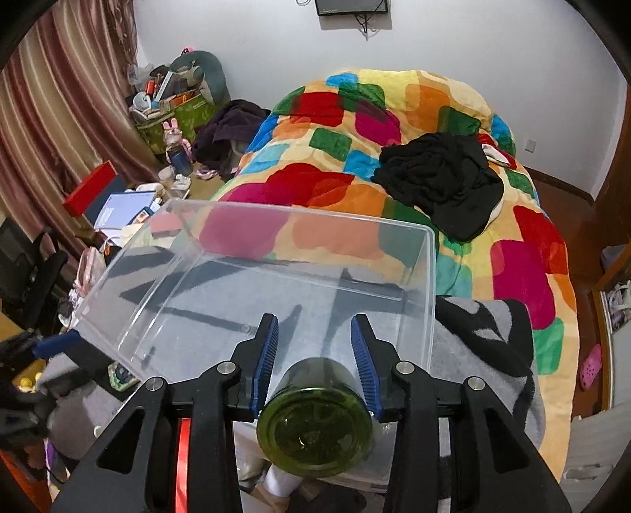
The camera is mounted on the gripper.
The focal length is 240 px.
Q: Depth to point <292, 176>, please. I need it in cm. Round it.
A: Approximately 46 cm
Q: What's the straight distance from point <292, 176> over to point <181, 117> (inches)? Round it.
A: Approximately 53 in
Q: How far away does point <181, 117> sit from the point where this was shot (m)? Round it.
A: Approximately 1.22 m
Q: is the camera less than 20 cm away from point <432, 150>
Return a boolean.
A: False
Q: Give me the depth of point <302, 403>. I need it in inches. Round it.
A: Approximately 3 in
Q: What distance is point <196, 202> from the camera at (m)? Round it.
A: Approximately 0.22 m
